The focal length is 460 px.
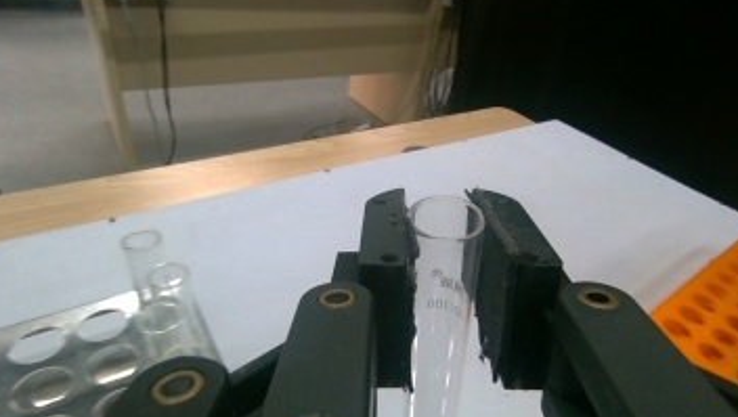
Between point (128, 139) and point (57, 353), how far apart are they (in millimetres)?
1594

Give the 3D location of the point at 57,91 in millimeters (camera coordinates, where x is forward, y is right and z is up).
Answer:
(2201, -1450, 547)

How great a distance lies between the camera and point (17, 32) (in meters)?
2.809

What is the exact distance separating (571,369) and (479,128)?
0.627 metres

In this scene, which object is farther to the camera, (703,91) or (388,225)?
(703,91)

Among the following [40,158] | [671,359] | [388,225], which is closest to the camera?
[671,359]

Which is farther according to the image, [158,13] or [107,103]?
[107,103]

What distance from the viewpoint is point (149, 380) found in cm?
6.1

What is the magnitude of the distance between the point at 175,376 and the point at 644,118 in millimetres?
1367

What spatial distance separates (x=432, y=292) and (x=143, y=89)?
160.8cm

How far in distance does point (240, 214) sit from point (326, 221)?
0.244ft

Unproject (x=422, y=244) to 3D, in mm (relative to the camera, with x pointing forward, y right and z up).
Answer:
(88, 10, -7)

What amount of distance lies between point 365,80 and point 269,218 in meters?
2.063

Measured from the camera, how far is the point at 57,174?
1.626m

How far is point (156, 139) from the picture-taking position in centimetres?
172.4

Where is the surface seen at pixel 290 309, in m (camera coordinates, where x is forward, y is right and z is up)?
(0.319, -0.054, -0.070)

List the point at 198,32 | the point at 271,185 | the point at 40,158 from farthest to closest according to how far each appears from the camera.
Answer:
the point at 40,158 > the point at 198,32 > the point at 271,185

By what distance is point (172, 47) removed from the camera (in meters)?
1.452

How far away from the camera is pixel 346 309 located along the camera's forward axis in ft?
0.238

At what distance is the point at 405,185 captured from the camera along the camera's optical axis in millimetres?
475

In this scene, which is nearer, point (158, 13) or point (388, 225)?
point (388, 225)

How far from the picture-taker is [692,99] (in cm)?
106.0

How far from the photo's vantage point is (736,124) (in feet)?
3.246
